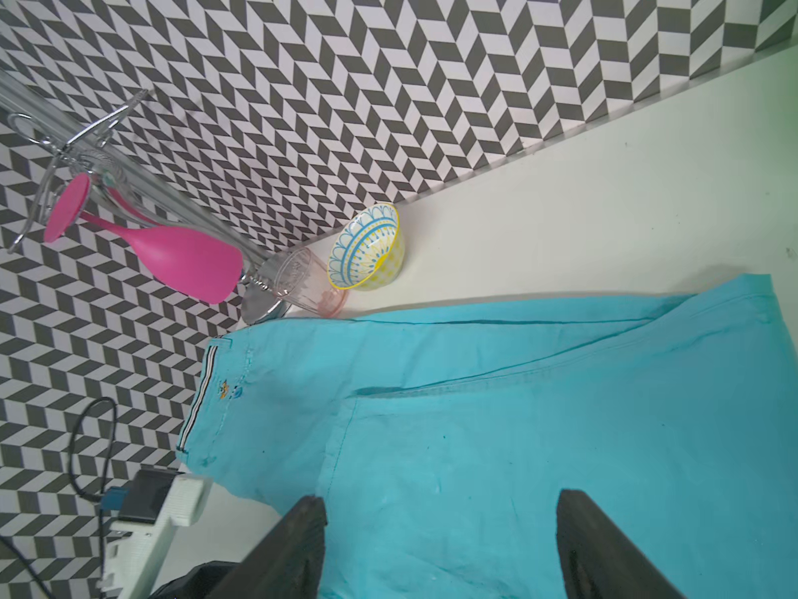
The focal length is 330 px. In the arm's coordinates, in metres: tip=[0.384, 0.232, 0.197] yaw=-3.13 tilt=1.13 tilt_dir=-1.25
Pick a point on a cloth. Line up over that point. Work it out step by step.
Cloth: pixel (665, 417)
Going straight down, the gripper lands at: (567, 528)
Error right in the image ≈ 0.077 m
Error up in the image ≈ 0.060 m
Image right, in the arm's axes = (cos(yaw), sin(yaw)) = (cos(-3.13), sin(-3.13)) = (-1.000, -0.012)
Image up, in the arm's axes = (-sin(yaw), cos(yaw)) = (0.012, -1.000)
Move = error right · image right + error up · image up = 0.077 · (-1.000, -0.012) + 0.060 · (0.012, -1.000) = (-0.076, -0.061) m
Goal = tip + move = (0.384, 0.232) + (-0.076, -0.061) = (0.308, 0.171) m
Distance to move = √((-0.076)² + (-0.061)²) = 0.097 m
Lined up before moving (within 0.02 m)? 0.097 ≥ 0.02, so no
